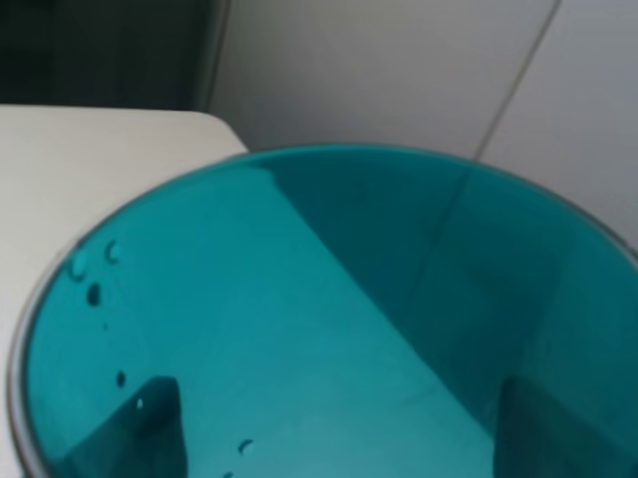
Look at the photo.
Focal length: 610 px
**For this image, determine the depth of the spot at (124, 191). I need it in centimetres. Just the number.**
41.3

